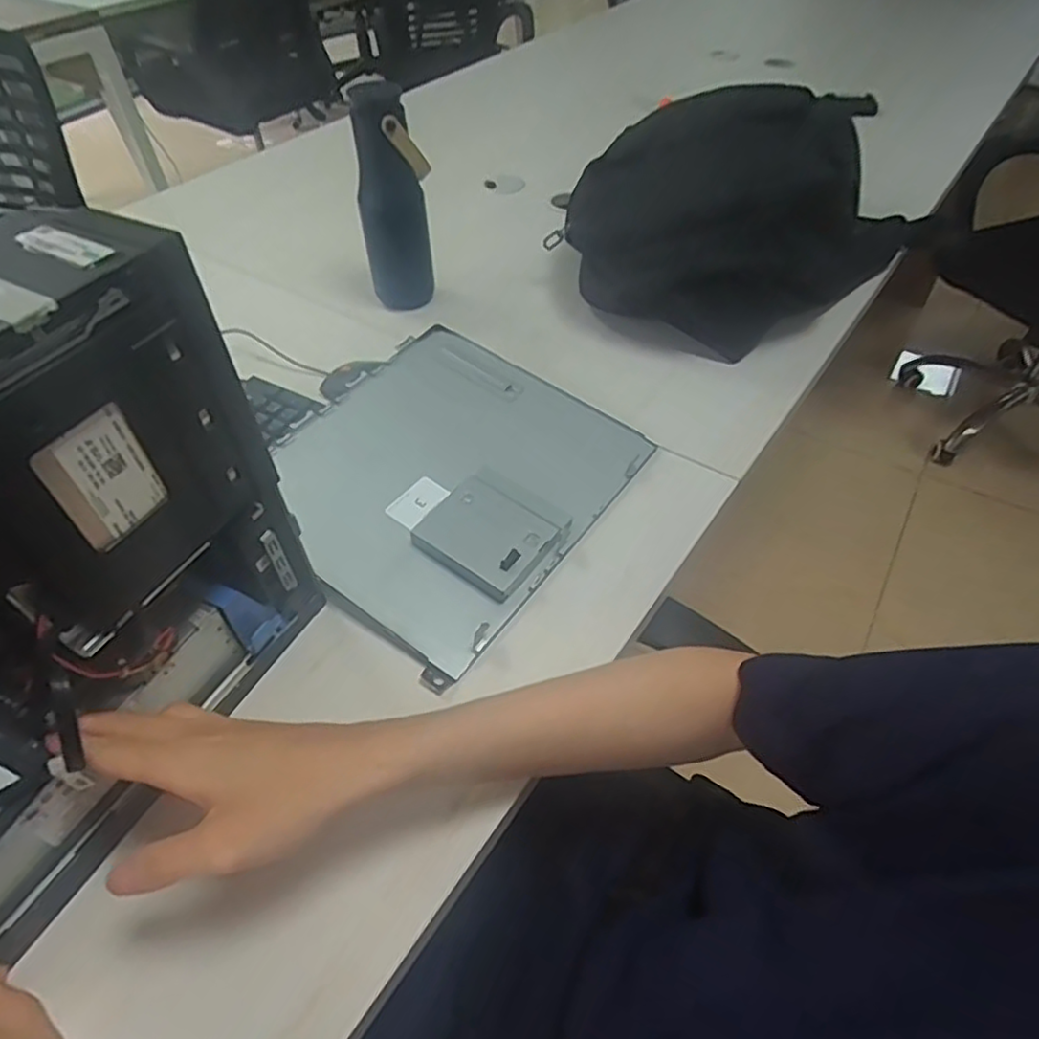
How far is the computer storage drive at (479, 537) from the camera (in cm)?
53.5
